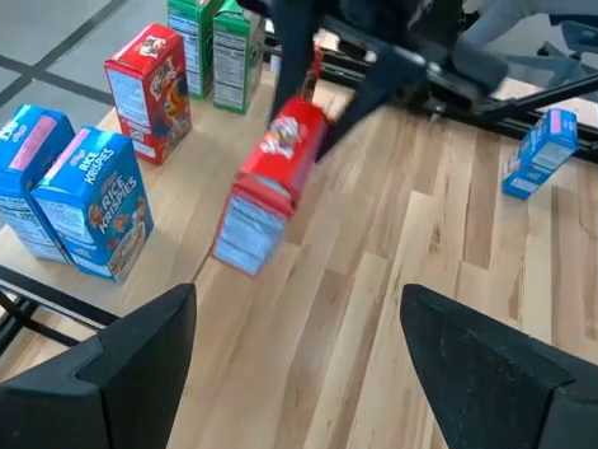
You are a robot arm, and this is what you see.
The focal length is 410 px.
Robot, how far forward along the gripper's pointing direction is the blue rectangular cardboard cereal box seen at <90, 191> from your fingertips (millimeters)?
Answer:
about 185 mm
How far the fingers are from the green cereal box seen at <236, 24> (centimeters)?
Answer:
about 39.0 cm
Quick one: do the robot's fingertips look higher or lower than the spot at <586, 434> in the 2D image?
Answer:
higher
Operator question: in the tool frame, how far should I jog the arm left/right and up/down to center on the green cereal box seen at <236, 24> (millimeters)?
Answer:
42 mm left, then 112 mm up
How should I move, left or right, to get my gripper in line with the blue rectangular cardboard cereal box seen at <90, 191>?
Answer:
left
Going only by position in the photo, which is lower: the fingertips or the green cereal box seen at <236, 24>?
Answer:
the fingertips
